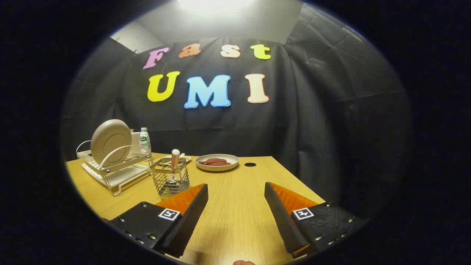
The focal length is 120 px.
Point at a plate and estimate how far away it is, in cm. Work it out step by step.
Pixel: (231, 158)
Edges: (195, 162), (238, 162)
Span in the image = 238 − 195 = 43 px
Physical span ≈ 19.3 cm
Depth = focal length × physical span ÷ span in the image = 120 × 19.3 ÷ 43 = 53.9 cm
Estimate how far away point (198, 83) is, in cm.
80.6
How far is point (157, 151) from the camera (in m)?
0.792
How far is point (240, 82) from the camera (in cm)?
83.6
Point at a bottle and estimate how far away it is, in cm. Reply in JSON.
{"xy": [144, 140], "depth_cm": 48.0}
